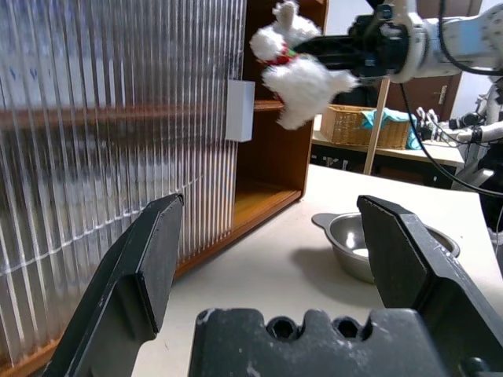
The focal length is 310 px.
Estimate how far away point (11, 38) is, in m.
0.154
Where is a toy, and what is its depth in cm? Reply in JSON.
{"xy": [301, 82], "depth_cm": 31.2}
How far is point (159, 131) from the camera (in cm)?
24.7
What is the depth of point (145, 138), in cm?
23.7
